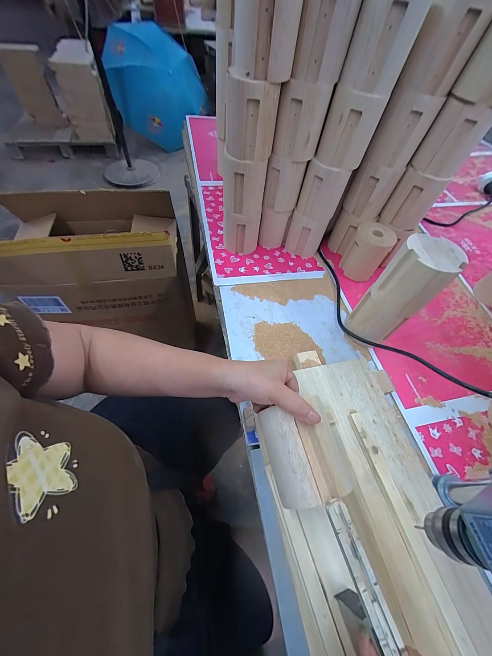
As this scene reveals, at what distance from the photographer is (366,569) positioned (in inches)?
8.38

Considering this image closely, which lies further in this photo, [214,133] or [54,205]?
[214,133]

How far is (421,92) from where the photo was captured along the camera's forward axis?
1.236 ft

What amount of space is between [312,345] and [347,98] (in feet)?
1.291

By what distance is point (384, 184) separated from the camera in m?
0.480

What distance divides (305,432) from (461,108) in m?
0.531

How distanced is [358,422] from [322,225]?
39.0cm

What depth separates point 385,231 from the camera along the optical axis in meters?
0.513

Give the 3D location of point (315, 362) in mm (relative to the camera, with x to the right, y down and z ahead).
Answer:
(116, 58, 421)

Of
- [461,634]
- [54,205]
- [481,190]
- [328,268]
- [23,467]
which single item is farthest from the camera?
[481,190]

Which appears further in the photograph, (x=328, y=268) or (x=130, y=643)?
(x=328, y=268)

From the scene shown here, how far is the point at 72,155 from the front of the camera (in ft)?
6.966

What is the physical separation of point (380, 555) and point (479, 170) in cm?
128.9

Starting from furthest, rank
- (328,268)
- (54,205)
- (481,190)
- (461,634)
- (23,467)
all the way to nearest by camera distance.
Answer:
(481,190) > (54,205) > (328,268) > (461,634) > (23,467)

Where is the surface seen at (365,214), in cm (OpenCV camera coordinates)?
(25.3, -24.0, 53.1)

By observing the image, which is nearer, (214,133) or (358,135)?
(358,135)

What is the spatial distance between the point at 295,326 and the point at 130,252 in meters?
0.443

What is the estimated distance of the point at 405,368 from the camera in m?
0.458

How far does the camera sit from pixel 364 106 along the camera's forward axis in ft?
1.222

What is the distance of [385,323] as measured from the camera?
1.378 ft

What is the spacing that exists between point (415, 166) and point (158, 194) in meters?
0.633

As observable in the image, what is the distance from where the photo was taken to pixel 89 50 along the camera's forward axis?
64.14 inches

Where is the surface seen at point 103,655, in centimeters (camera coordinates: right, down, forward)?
(-8.1, 18.5, 14.2)
